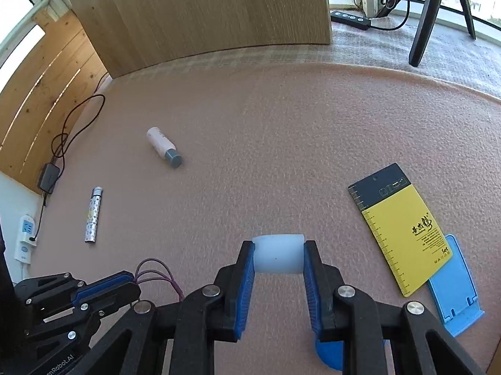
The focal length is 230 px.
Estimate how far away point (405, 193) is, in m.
0.16
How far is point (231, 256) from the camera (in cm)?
18.3
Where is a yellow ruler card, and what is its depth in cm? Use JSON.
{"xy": [401, 226], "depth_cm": 15.4}
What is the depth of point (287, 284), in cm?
16.4
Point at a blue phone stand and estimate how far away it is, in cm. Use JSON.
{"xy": [453, 284], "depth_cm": 12.4}
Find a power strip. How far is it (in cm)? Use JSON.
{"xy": [350, 20], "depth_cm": 26.4}
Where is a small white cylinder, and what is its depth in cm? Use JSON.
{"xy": [278, 253], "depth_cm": 11.9}
